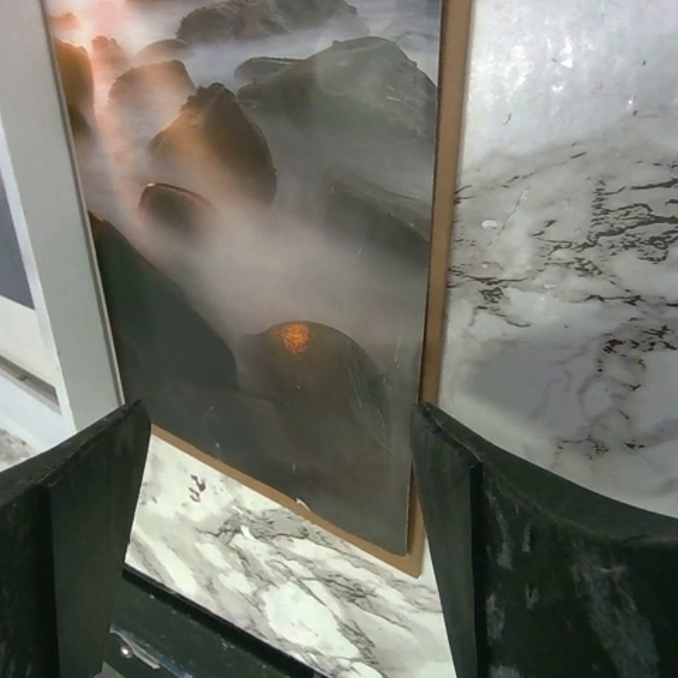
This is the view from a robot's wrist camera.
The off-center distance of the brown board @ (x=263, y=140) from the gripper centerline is 4 mm to the left.
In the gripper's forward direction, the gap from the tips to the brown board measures 72 mm.
